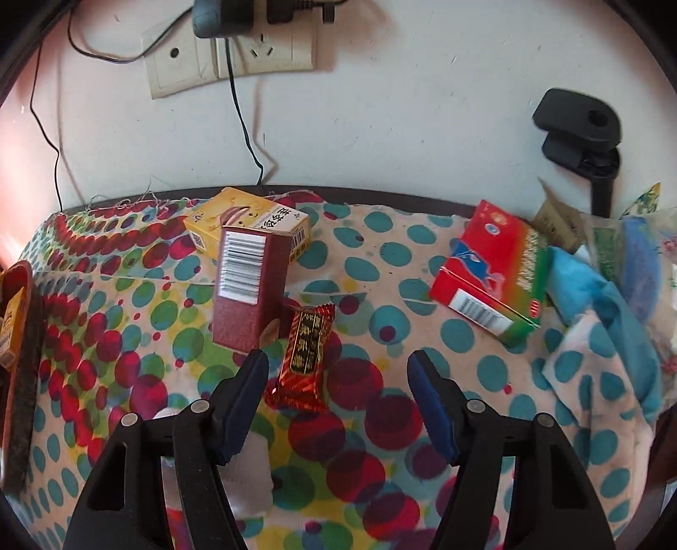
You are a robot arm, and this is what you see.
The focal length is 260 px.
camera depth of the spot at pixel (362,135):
20.4 cm.
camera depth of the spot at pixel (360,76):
16.0 cm.
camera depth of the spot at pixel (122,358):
12.9 cm.
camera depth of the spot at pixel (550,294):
16.1 cm.
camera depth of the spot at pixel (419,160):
21.6 cm.
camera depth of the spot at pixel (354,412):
12.1 cm.
